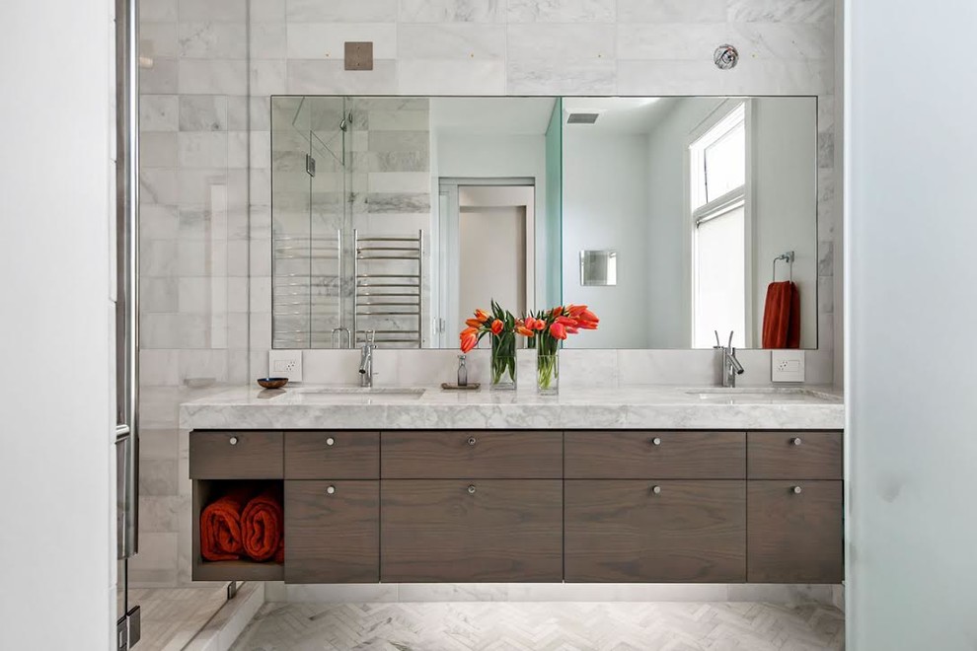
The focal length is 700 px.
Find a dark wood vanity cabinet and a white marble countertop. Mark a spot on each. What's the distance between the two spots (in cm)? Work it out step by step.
Dark wood vanity cabinet: at (535, 504), depth: about 224.3 cm
White marble countertop: at (515, 410), depth: about 224.3 cm
Difference across the image: about 30.8 cm
Depth difference = 224.3 - 224.3 = 0.0 cm
Straight-line distance = sqrt(difference across the image^2 + depth difference^2) = sqrt(30.8^2 + 0.0^2) = 30.8 cm
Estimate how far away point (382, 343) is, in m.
2.813
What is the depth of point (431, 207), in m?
2.813
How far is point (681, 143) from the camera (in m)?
2.809
